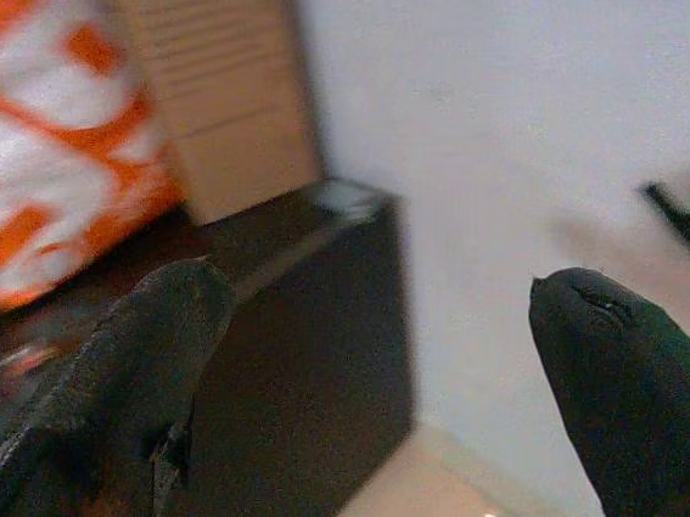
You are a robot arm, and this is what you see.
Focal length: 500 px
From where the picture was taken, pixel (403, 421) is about eighty-seven centimetres away.
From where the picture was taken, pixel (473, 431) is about eighty-three centimetres away.
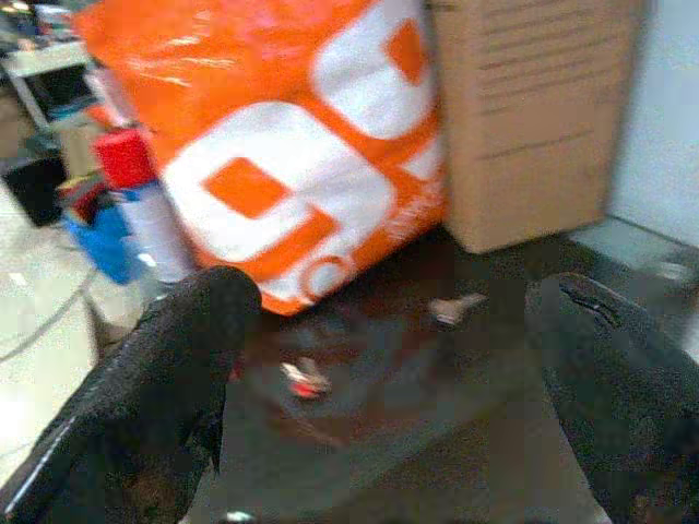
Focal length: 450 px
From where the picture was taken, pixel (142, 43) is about thirty-four centimetres away.
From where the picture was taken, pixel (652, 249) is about forty-seven centimetres away.
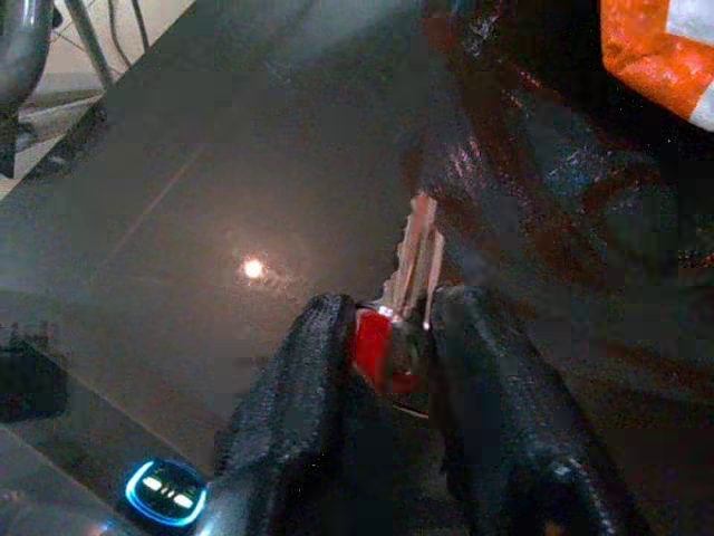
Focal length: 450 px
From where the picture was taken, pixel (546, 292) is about fifteen centimetres away.
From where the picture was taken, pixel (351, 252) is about sixteen centimetres away.
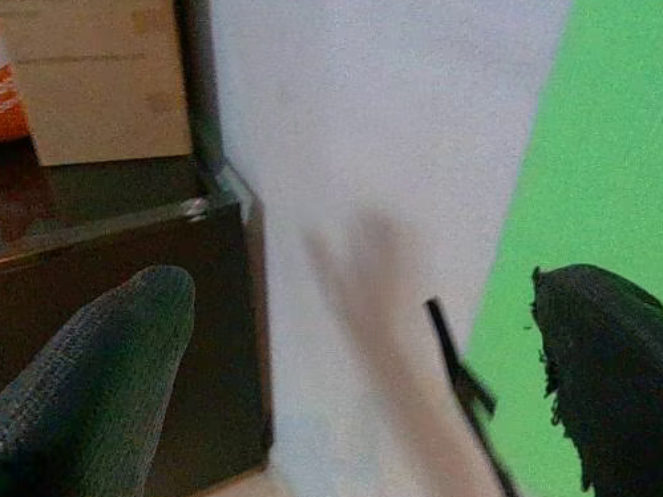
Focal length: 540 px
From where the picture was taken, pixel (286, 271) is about fifty-six centimetres away.
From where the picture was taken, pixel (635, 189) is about eighteen centimetres away.
